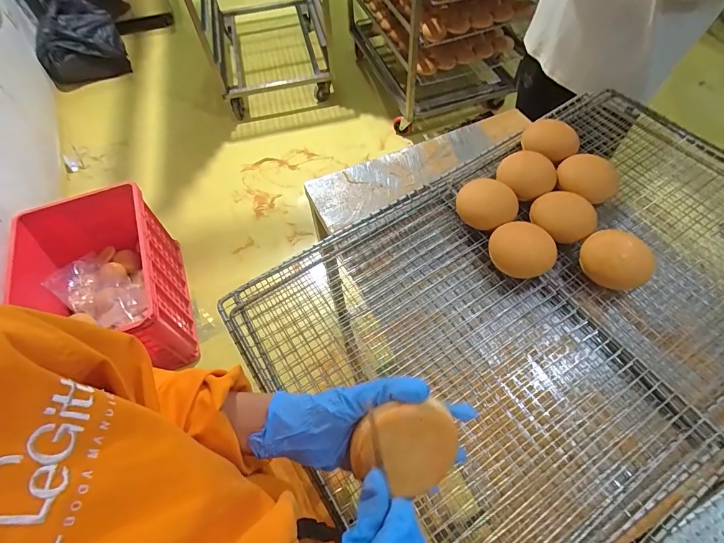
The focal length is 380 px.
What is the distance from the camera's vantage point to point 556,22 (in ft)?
2.857

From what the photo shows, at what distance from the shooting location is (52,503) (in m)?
0.189

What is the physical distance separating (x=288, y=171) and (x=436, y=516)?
1748mm

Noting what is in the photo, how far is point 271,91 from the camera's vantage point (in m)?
2.144

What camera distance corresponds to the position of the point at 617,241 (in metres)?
0.577

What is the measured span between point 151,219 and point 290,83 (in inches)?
43.56

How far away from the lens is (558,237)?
2.024 ft

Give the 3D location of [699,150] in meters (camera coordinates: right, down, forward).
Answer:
(0.622, -0.223, 0.702)

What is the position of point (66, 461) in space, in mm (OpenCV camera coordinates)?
(-156, 100, 201)

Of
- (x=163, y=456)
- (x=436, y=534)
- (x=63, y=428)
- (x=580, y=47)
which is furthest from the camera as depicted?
(x=580, y=47)

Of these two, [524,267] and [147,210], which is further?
[147,210]

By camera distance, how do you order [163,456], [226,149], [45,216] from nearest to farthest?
[163,456] → [45,216] → [226,149]

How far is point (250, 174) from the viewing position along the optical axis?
1.957 m

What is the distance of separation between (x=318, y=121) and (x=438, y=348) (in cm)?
199.8

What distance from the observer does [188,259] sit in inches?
69.03

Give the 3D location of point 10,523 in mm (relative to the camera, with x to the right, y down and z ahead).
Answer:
(-160, 115, 174)

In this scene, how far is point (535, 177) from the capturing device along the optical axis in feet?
2.140

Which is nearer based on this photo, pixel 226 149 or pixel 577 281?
pixel 577 281

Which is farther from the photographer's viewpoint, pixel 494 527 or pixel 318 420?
pixel 494 527

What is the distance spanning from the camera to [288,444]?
336mm

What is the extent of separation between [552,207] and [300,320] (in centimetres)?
44.9

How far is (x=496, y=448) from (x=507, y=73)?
1904mm

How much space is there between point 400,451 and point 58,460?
0.237 m
